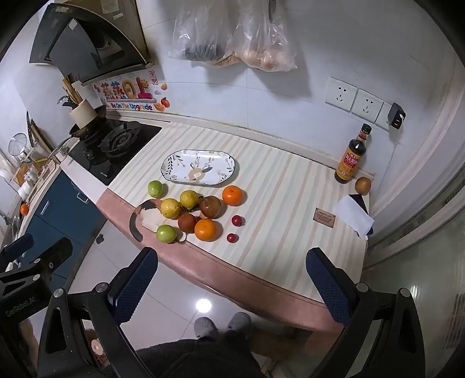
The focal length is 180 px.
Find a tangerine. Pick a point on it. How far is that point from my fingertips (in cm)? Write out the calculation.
Where the fingertips would meet: at (232, 247), depth ≈ 12.9 cm
Tangerine: at (233, 196), depth ≈ 52.2 cm
Forward = object depth − fingertip depth = 52.2 − 12.9 = 39.3 cm
Right of the fingertips ≈ 0.5 cm
Down from the fingertips ≈ -4.1 cm
Straight-line distance = √(forward² + right² + down²) = √(39.3² + 0.5² + (-4.1)²) = 39.5 cm
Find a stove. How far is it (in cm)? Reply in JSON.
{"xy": [104, 152], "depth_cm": 76.4}
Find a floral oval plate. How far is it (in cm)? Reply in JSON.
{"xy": [199, 167], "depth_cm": 63.8}
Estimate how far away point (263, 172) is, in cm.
61.5
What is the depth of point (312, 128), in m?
0.543
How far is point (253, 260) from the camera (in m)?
0.457
